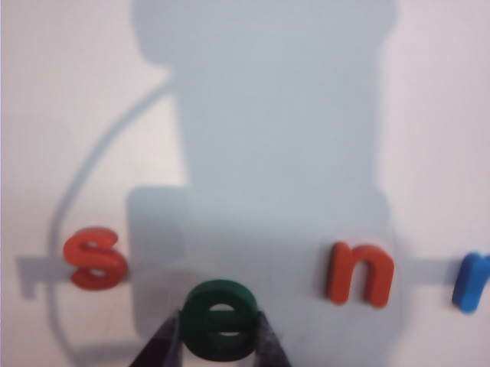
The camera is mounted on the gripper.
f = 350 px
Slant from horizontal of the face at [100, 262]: 1 degree
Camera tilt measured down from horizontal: 76 degrees
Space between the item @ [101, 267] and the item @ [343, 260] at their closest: 0.075 meters
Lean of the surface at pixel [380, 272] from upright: 85 degrees
